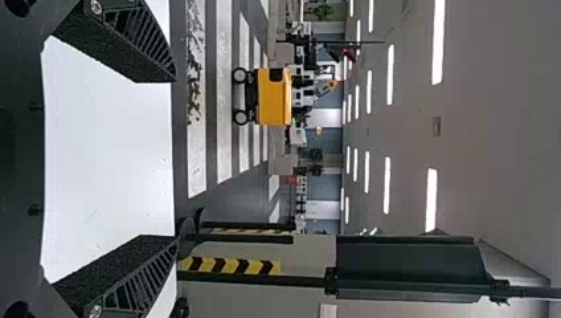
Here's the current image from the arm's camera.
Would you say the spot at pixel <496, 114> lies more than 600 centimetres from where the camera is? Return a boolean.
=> false
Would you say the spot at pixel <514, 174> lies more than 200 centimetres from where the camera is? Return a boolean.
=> true
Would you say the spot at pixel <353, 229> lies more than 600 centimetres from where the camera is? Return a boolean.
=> true
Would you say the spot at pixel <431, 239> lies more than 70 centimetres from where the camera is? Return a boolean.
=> true
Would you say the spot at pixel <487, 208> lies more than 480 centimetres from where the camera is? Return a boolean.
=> false
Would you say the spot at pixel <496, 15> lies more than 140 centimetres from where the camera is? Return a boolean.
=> true
